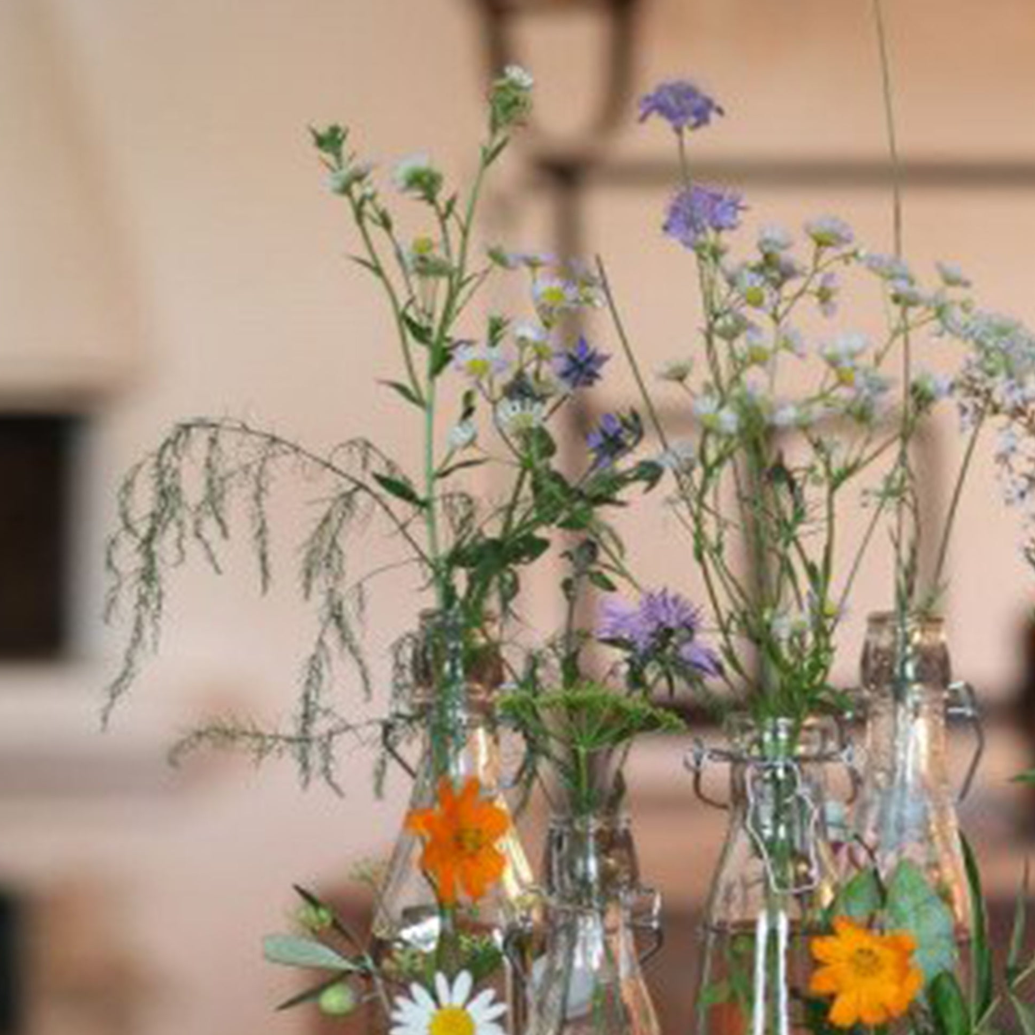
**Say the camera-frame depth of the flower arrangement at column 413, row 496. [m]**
1.60 m

